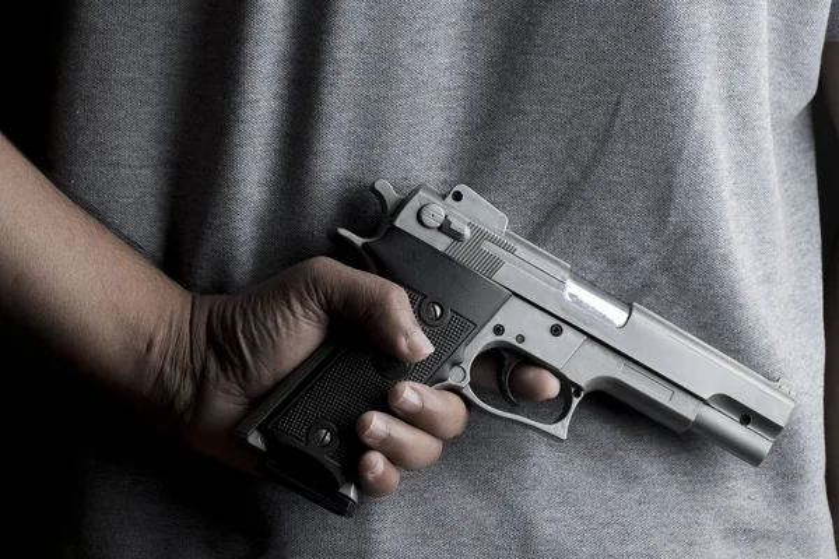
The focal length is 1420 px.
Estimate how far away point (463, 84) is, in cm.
56.6
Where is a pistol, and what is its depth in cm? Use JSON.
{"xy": [509, 322], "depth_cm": 57.9}
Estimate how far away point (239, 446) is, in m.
0.550
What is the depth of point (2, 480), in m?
0.648
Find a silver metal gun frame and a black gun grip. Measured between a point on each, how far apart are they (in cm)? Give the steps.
Silver metal gun frame: pixel (586, 331), depth ≈ 58.1 cm
Black gun grip: pixel (365, 372), depth ≈ 55.5 cm
Offset across the image ≈ 9.1 cm
Depth offset = 58.1 - 55.5 = 2.6 cm
Straight-line distance = sqrt(offset across the image^2 + depth offset^2) = sqrt(9.1^2 + 2.6^2) = 9.5 cm
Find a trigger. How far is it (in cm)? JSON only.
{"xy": [506, 375], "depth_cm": 58.4}
